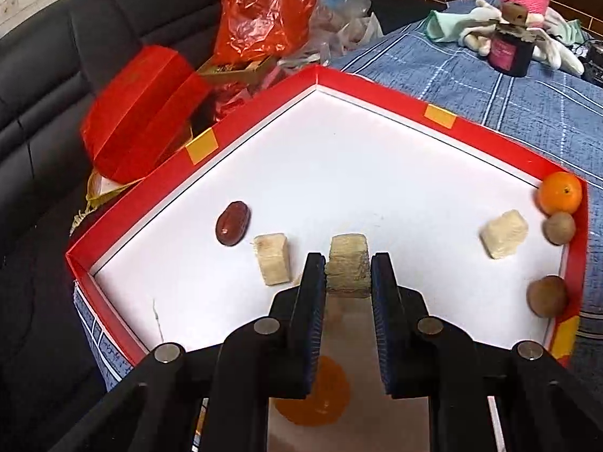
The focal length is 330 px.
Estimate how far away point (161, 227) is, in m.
0.193
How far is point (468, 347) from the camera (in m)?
0.069
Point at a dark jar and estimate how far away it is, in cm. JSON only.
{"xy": [512, 50], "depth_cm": 34.6}
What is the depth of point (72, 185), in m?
0.686
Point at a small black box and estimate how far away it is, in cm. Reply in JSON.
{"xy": [602, 70], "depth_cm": 36.1}
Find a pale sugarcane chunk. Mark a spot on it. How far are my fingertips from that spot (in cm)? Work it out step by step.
Where the fingertips would meet: pixel (347, 263), depth ≈ 13.1 cm
Pale sugarcane chunk: pixel (347, 270), depth ≈ 11.3 cm
Forward = object depth - fingertip depth = 11.3 - 13.1 = -1.8 cm
Right of the fingertips ≈ 0.0 cm
Down from the fingertips ≈ -0.2 cm
Straight-line distance = sqrt(forward^2 + right^2 + down^2) = sqrt((-1.8)^2 + 0.0^2 + (-0.2)^2) = 1.8 cm
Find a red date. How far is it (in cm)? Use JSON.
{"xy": [233, 223], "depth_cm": 18.2}
